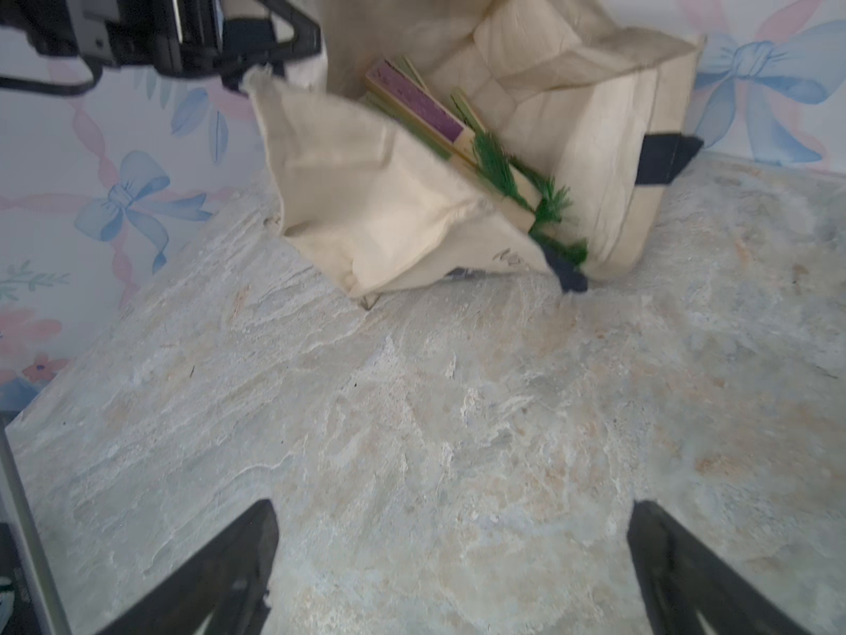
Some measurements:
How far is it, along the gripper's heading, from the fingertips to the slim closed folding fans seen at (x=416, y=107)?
27.4 cm
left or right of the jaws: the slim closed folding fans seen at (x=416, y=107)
left
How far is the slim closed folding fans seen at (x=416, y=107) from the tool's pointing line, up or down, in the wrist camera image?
up: 10.2 cm
